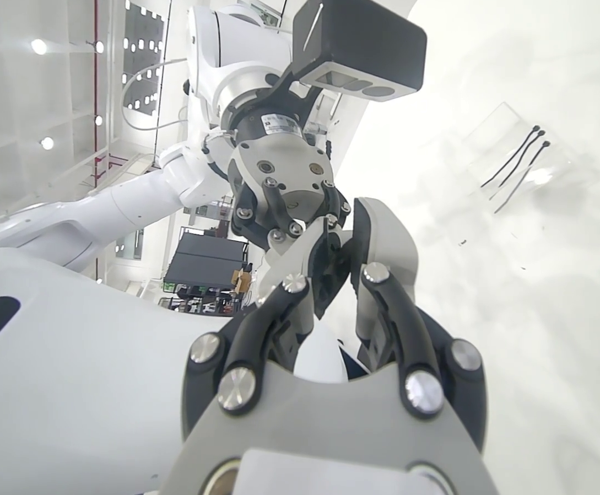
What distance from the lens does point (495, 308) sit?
25.9 cm

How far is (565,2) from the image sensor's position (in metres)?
0.211

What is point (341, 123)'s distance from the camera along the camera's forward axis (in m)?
2.427

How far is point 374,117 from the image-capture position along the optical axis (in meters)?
0.555

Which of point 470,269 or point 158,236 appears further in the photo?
point 158,236

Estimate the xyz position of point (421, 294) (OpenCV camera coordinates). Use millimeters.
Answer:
(185, 68, 358)

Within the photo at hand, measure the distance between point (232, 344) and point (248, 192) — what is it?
0.380 ft

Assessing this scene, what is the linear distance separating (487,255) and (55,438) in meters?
0.487

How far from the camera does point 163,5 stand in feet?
19.602

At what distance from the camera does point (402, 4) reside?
171.0 centimetres

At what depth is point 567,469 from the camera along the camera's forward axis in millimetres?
197

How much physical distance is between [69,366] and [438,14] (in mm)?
779

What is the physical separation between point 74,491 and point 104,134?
969.3 cm

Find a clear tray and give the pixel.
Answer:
[571,170]

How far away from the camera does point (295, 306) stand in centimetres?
7.4

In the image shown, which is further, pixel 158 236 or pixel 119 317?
pixel 158 236

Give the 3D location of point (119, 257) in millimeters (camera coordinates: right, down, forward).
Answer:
(-4355, 162, 6830)

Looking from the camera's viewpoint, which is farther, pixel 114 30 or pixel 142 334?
pixel 114 30
